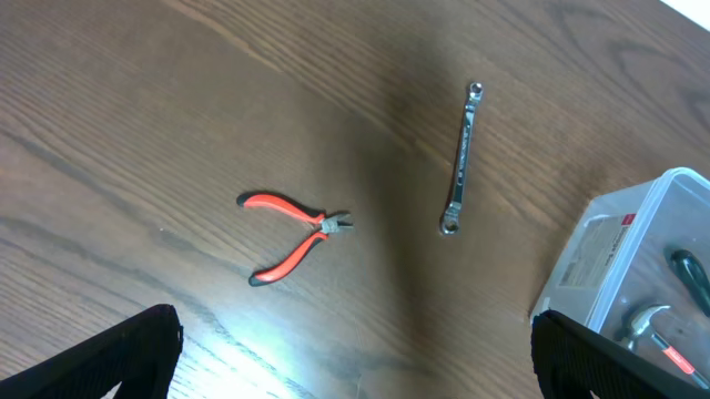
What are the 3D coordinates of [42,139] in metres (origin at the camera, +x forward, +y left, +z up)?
(0.328, 0.290, 0.056)

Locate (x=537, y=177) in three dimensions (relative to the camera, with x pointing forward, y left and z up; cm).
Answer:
(39.1, -19.6, 2.4)

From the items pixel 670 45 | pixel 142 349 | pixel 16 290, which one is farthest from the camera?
pixel 670 45

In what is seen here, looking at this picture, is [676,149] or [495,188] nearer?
[495,188]

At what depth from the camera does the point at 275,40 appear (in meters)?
0.374

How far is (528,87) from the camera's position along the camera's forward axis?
1.336 ft

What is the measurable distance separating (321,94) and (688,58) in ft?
1.511

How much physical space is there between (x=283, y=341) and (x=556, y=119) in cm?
37.6

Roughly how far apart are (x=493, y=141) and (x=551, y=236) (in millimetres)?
120

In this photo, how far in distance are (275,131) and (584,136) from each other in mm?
343

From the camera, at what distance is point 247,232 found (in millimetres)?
341

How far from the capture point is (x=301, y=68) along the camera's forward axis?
373mm

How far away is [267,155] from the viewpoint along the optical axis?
354 millimetres

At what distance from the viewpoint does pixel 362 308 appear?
0.345 m

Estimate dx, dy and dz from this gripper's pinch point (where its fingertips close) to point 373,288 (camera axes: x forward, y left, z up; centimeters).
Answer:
(25.4, -1.6, -5.2)

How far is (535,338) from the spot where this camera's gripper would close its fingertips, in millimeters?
48

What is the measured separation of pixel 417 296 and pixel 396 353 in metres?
0.057

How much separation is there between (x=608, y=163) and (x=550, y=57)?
0.140m

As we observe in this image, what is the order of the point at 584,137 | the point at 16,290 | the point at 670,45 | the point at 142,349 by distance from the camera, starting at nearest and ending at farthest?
the point at 142,349
the point at 16,290
the point at 584,137
the point at 670,45

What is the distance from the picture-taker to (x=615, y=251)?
292mm

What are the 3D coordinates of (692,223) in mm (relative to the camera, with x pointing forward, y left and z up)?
(405, -381, -26)

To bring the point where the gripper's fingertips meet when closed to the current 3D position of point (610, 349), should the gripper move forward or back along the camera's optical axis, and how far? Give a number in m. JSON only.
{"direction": "back", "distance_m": 0.025}

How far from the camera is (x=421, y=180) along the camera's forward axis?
1.222ft

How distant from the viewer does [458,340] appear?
35.3 cm

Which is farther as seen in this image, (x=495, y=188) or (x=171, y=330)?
(x=495, y=188)

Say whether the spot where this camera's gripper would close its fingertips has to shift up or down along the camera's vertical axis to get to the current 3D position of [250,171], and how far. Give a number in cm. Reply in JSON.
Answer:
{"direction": "up", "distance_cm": 6.2}

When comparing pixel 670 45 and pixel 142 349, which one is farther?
pixel 670 45
